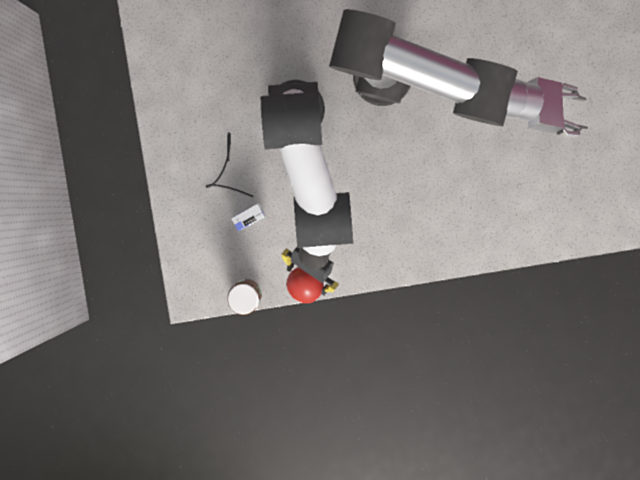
Given the spot at pixel (141, 278) and the spot at pixel (502, 259), the farther one from the lens is the spot at pixel (141, 278).
Straight-line distance, the spot at pixel (141, 278) to the box seen at (248, 217): 3.6 ft.
For the spot at pixel (514, 111) versus the spot at pixel (217, 185), the deeper object is the spot at pixel (217, 185).
Along the camera's viewing axis, the box seen at (248, 217) is 10.7 ft out.
The real-world distance between the spot at pixel (566, 123) and the jar seen at (244, 296) is approximately 2.5 ft.
From where the picture was taken, the jar seen at (244, 296) is about 10.5 ft away.
